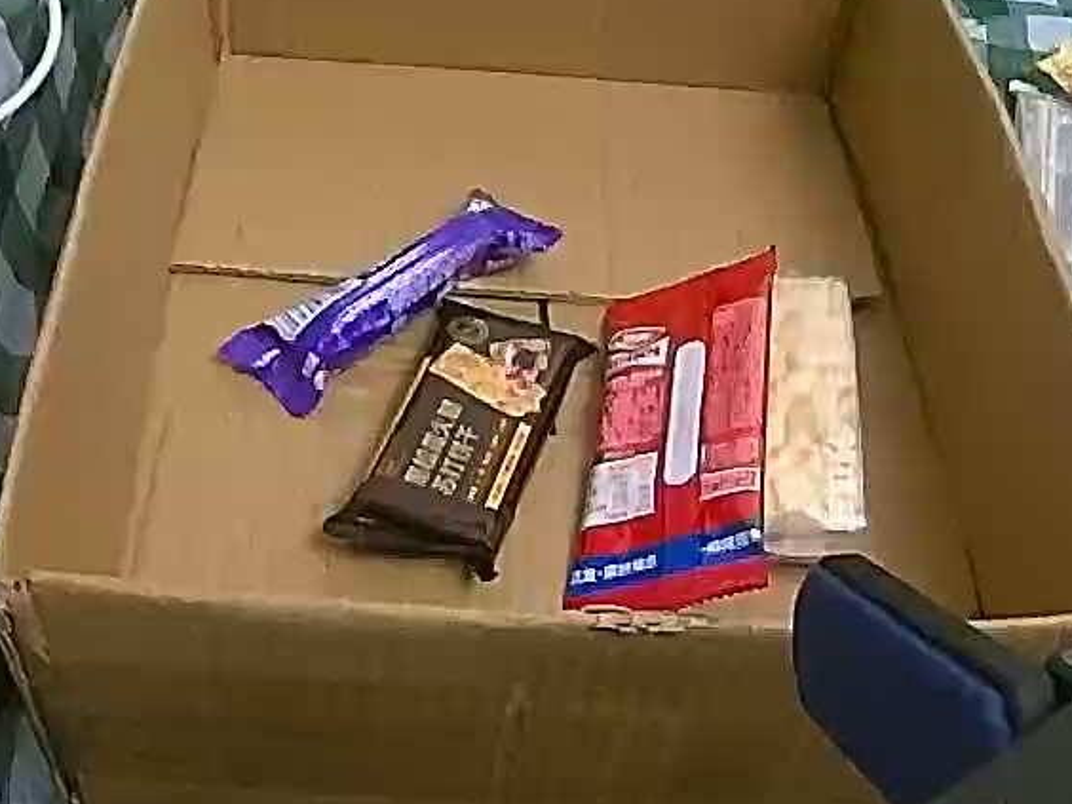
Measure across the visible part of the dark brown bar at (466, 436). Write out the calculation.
True size ≈ 4.4 cm
Endpoints: (400, 405), (532, 468)
Apparent size = √((532 − 400)² + (468 − 405)²) = 146 px
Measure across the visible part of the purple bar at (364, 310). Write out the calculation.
True size ≈ 10.4 cm
Endpoints: (259, 383), (511, 209)
Apparent size = √((511 − 259)² + (383 − 209)²) = 306 px
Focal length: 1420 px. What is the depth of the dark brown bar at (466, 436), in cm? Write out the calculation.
Distance = focal length × true size ÷ apparent size = 1420 × 4.4 ÷ 146 = 42.8 cm
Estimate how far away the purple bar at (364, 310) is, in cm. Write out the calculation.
Distance = focal length × true size ÷ apparent size = 1420 × 10.4 ÷ 306 = 48.3 cm
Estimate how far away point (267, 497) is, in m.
0.422
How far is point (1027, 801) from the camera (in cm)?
7.3
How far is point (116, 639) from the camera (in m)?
0.290
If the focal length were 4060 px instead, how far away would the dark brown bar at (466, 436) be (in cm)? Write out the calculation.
Distance = focal length × true size ÷ apparent size = 4060 × 4.4 ÷ 146 = 122.4 cm
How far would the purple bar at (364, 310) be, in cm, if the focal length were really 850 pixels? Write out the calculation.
Distance = focal length × true size ÷ apparent size = 850 × 10.4 ÷ 306 = 28.9 cm
